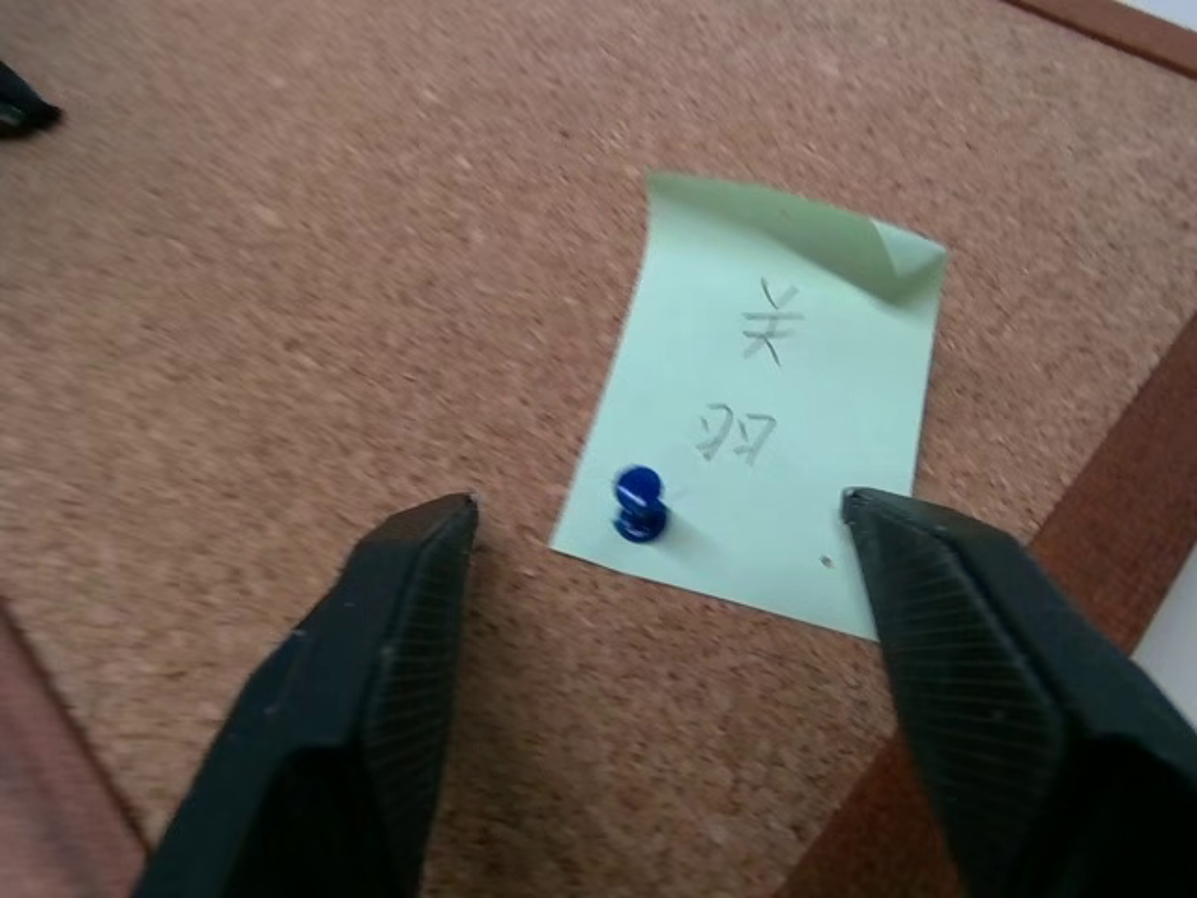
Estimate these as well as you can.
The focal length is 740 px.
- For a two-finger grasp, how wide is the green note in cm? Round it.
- approximately 5 cm
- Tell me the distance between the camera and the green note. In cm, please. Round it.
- approximately 12 cm
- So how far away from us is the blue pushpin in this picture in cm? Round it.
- approximately 10 cm
